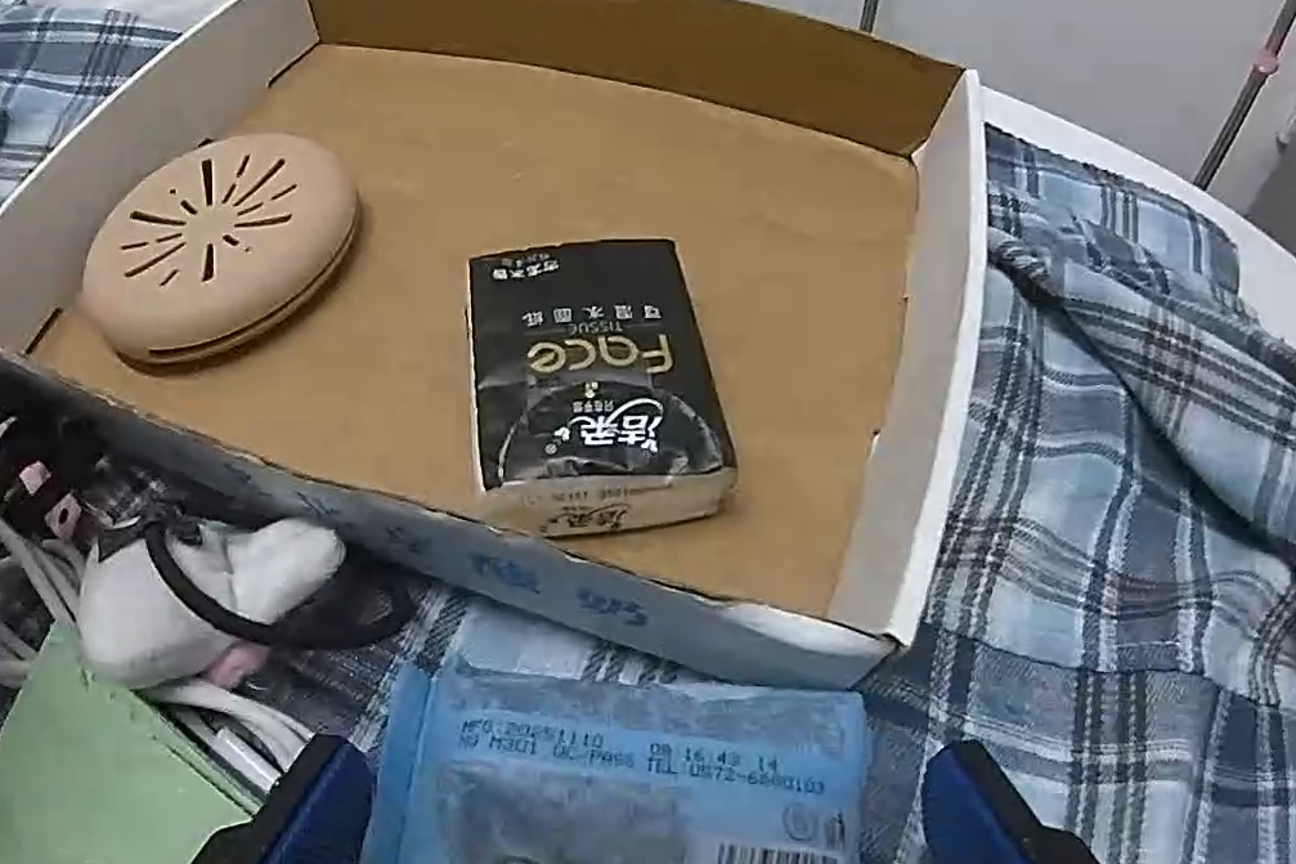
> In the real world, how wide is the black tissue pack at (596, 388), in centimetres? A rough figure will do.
About 5 centimetres
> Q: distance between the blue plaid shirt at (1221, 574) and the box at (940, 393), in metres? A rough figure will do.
About 0.10 metres
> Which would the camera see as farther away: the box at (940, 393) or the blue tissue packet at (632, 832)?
The box
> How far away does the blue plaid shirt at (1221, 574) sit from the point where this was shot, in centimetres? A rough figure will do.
About 16 centimetres
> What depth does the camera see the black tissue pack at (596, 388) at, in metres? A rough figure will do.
About 0.15 metres
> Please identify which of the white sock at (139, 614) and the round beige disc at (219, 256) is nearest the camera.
The white sock
